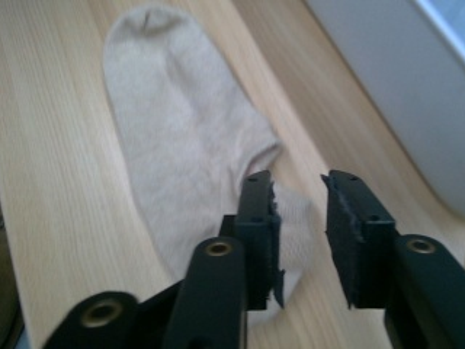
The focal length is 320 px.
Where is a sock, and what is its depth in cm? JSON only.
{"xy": [199, 140], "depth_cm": 18.8}
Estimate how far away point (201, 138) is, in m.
0.189
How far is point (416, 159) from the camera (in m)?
0.176
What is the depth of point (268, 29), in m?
0.214
